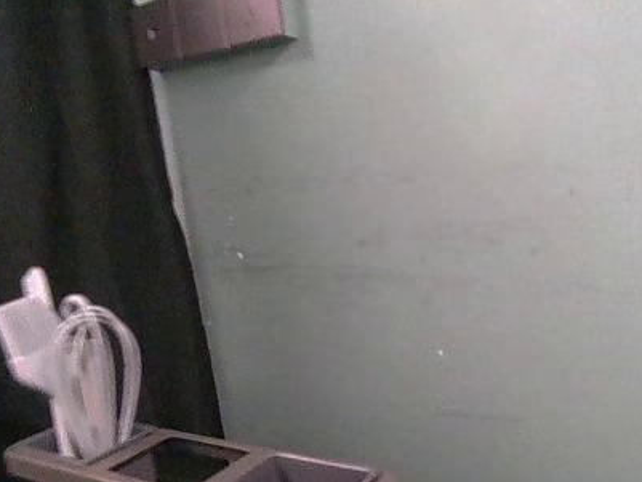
The point at (437, 13) is how far from the camera? Give it in centimeters. No need to be exact.
77 centimetres
The point at (445, 460) is how far from the camera? Give it in centimeters. No need to be exact.
86 centimetres
The point at (256, 168) is how far from the camera? Give it in centimeters. No need to be exact.
94 centimetres
The point at (96, 16) is how far from the camera? Give it in centimeters. No need to be exact.
95 centimetres
The point at (490, 429) is how far from the camera? Give it in centimeters. No need to be exact.
82 centimetres
The point at (490, 434) is how far from the camera? Give it in centimeters. No need to be exact.
82 centimetres
Need depth of the point at (300, 316) from the camera. Give it in centimeters. No need to be exact.
95 centimetres
